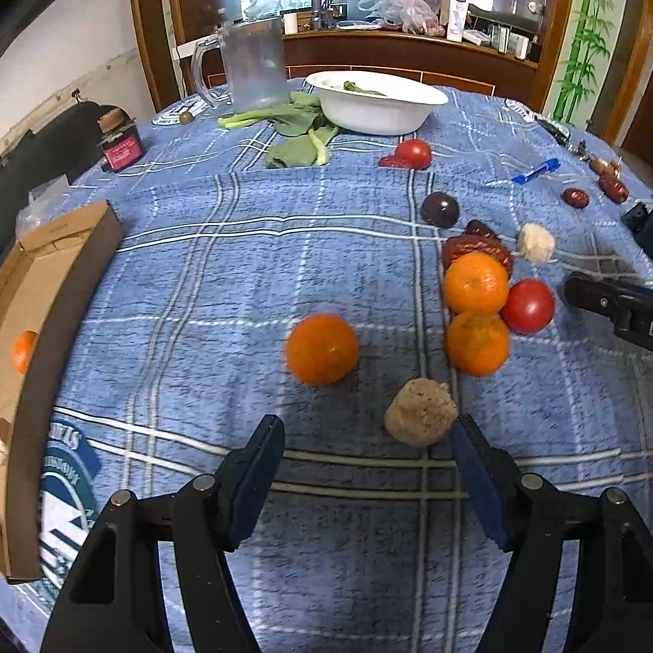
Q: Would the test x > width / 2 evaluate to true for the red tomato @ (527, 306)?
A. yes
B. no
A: A.
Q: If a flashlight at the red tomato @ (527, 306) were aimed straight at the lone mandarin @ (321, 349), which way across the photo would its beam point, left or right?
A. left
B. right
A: A.
